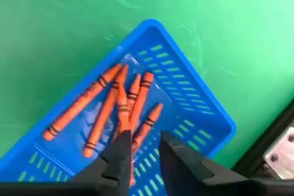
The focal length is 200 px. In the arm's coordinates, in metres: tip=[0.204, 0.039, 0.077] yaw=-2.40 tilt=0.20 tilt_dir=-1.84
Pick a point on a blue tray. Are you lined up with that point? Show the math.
Blue tray: pixel (204, 115)
Spot straight below the gripper: (129, 108)
Offset right in the picture: about 0.063 m
Offset up in the picture: about -0.004 m
Picture right, in the arm's axes = (cos(yaw), sin(yaw)) = (cos(-2.40), sin(-2.40)) = (-0.737, -0.675)
Picture up, in the arm's axes = (-sin(yaw), cos(yaw)) = (0.675, -0.737)
Move = offset right * picture right + offset up * picture up = 0.063 * (-0.737, -0.675) + (-0.004) * (0.675, -0.737) = (-0.049, -0.040) m
New position = tip + move = (0.204, 0.039) + (-0.049, -0.040) = (0.155, -0.001) m
Distance to move = sqrt((-0.049)^2 + (-0.040)^2) = 0.063 m
Lined up (within 0.02 m)? 0.063 >= 0.02, so no
